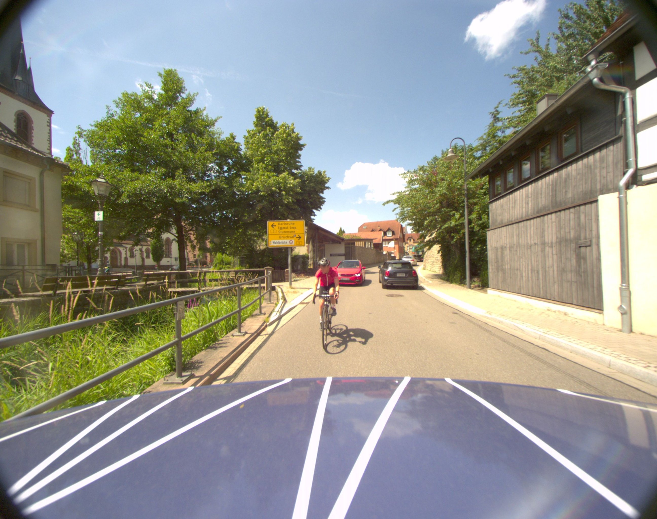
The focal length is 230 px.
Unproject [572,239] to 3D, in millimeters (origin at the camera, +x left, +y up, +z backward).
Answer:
(-5395, 499, -5124)

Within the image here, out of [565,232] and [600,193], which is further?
[565,232]

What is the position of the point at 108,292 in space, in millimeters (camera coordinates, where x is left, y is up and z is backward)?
(6664, -910, -6948)

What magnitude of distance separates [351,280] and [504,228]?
6847 mm

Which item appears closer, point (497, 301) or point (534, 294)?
point (534, 294)

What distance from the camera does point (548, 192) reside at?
5.97 m

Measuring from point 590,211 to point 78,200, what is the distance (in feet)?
66.7

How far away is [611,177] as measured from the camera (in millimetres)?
4400

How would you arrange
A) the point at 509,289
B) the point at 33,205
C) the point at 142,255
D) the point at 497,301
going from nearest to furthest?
the point at 509,289
the point at 497,301
the point at 33,205
the point at 142,255

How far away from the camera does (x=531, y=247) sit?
6.44 meters

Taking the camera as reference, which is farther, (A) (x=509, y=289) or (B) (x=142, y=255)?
(B) (x=142, y=255)

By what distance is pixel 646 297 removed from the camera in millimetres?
3865

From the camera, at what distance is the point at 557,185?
5700 mm

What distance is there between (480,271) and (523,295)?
6770 mm

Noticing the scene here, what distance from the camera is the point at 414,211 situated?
558 inches

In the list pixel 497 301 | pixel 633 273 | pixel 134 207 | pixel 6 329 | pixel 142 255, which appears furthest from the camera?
pixel 142 255

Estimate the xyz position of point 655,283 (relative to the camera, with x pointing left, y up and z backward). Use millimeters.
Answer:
(-5298, -345, -3756)

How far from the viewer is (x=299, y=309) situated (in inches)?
304

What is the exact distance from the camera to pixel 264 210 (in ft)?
69.7

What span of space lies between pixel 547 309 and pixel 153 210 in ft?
53.1

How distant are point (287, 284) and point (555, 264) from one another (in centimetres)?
1107

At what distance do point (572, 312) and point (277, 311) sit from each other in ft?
24.0

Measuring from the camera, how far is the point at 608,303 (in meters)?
4.38
